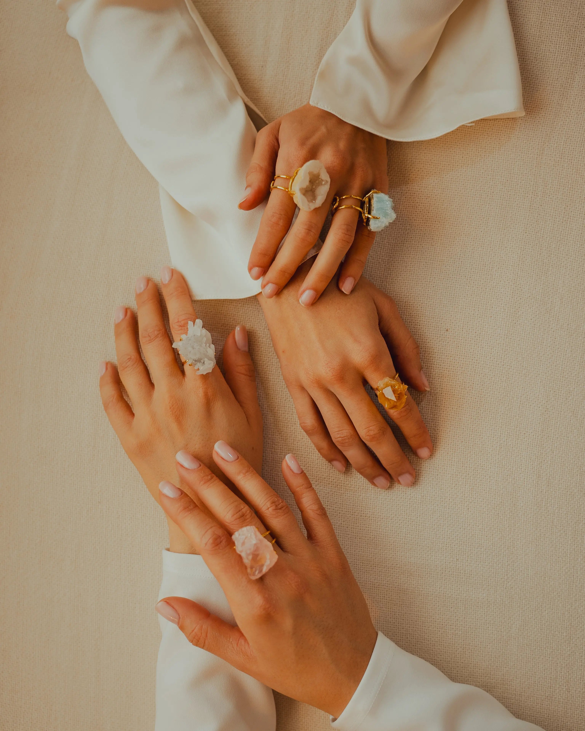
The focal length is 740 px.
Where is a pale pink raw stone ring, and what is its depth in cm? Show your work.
Pixel: (254, 551)
Edge pixels: (242, 528), (265, 572)
Span in pixels = √((265 − 242)² + (572 − 528)²) = 50 px
Physical span ≈ 2.9 cm
Distance from the camera = focal length × physical span ÷ span in pixels = 740 × 2.9 ÷ 50 = 42.9 cm
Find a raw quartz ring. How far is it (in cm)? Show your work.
Pixel: (306, 185)
Edge pixels: (270, 189), (330, 180)
Span in pixels = √((330 − 270)² + (189 − 180)²) = 61 px
Physical span ≈ 3.7 cm
Distance from the camera = focal length × physical span ÷ span in pixels = 740 × 3.7 ÷ 61 = 44.9 cm
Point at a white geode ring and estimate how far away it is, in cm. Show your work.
Pixel: (196, 348)
Edge pixels: (189, 322), (204, 373)
Span in pixels = √((204 − 189)² + (373 − 322)²) = 53 px
Physical span ≈ 3.4 cm
Distance from the camera = focal length × physical span ÷ span in pixels = 740 × 3.4 ÷ 53 = 47.5 cm
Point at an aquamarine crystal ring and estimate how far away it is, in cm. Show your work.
Pixel: (370, 209)
Edge pixels: (333, 199), (395, 215)
Span in pixels = √((395 − 333)² + (215 − 199)²) = 64 px
Physical span ≈ 4.1 cm
Distance from the camera = focal length × physical span ÷ span in pixels = 740 × 4.1 ÷ 64 = 47.4 cm
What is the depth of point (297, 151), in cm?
46.9
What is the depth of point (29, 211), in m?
0.55
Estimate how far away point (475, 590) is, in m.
0.47
